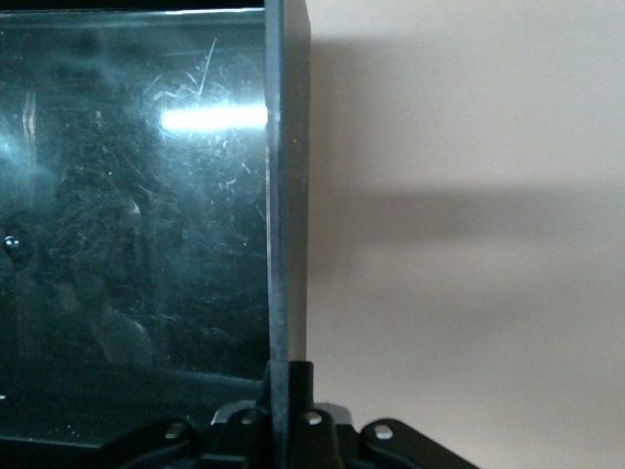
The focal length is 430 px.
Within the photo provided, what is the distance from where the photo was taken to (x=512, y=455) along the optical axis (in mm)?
275

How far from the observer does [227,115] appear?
20.1 cm

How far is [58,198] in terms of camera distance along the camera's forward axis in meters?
0.22

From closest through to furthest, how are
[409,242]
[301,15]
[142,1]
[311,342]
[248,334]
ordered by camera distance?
[301,15] < [142,1] < [248,334] < [409,242] < [311,342]

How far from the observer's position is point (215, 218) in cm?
21.1

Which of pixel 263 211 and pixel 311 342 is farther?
pixel 311 342

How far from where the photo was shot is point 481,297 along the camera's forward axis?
0.831 feet

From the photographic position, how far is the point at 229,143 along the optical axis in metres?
0.20

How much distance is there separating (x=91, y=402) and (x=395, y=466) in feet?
0.65

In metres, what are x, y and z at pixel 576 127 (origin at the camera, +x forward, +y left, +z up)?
(0.224, -0.142, 0.058)

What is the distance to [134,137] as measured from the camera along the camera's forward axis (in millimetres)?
208

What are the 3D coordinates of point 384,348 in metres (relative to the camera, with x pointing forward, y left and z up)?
(0.268, -0.046, -0.072)

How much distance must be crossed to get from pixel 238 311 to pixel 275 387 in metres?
0.10

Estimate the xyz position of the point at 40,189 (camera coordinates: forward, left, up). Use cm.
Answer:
(21.8, 13.9, 2.3)

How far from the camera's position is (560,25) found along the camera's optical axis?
0.21 m

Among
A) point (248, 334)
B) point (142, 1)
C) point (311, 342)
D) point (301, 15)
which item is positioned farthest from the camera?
point (311, 342)

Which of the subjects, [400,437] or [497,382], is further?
[497,382]

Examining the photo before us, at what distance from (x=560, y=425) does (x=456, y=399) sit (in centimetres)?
6.8

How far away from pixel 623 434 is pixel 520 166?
0.612 feet

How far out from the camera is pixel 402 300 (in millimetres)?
259

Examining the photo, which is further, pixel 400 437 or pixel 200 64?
pixel 200 64

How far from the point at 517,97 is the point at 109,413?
0.920 ft

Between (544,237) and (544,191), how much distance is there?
2.7 centimetres
